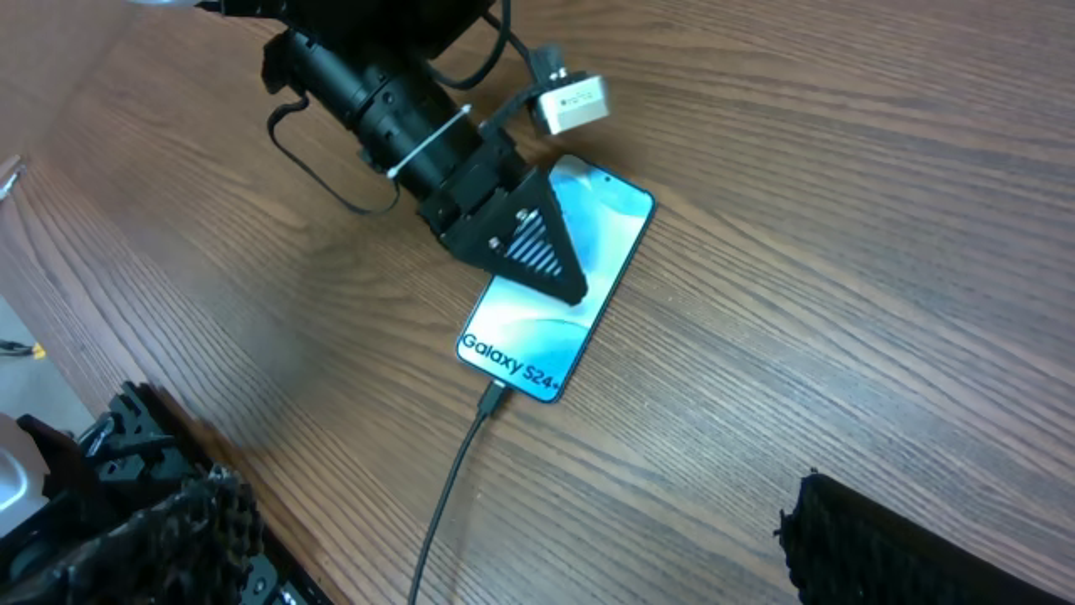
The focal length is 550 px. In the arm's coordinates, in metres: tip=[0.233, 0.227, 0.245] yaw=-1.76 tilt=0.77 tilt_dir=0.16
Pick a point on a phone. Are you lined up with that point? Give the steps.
Phone: pixel (528, 333)
Going straight down, the gripper lands at: (668, 473)
Offset right in the image ≈ -0.088 m
Offset up in the image ≈ 0.090 m
Image right, in the arm's axes = (cos(yaw), sin(yaw)) = (cos(-1.76), sin(-1.76)) = (-0.188, -0.982)
Image up, in the arm's axes = (-sin(yaw), cos(yaw)) = (0.982, -0.188)
Move = offset right × image right + offset up × image up = -0.088 × (-0.188, -0.982) + 0.090 × (0.982, -0.188) = (0.105, 0.069) m
Goal = tip + move = (0.233, 0.227) + (0.105, 0.069) = (0.338, 0.296) m
Length of the move = √(0.105² + 0.069²) = 0.126 m
Lined up (within 0.02 m)? 0.126 ≥ 0.02, so no
